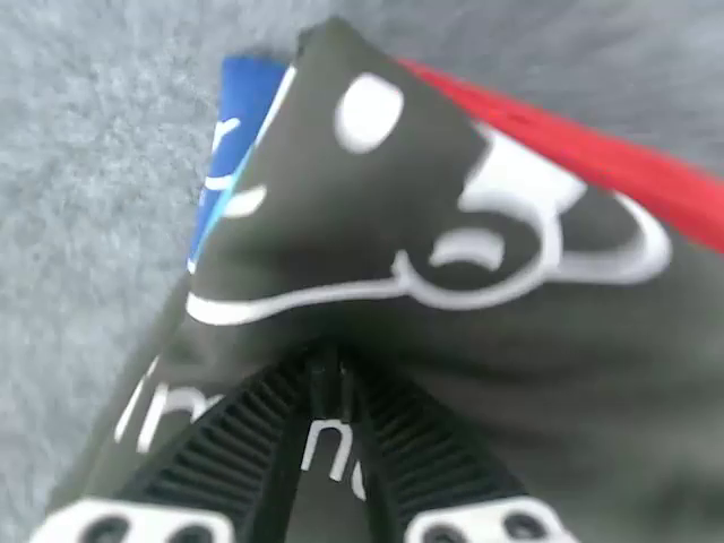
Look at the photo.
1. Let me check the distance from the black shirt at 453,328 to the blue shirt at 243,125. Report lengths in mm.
79 millimeters or so.
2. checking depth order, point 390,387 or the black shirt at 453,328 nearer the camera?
That's point 390,387.
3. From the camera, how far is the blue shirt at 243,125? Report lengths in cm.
It's roughly 13.8 centimeters from the lens.
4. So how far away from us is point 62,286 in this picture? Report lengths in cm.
I'd estimate 15.6 centimeters.
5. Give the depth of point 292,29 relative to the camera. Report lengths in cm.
15.1 centimeters, roughly.
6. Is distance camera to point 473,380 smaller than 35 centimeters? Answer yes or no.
Yes.
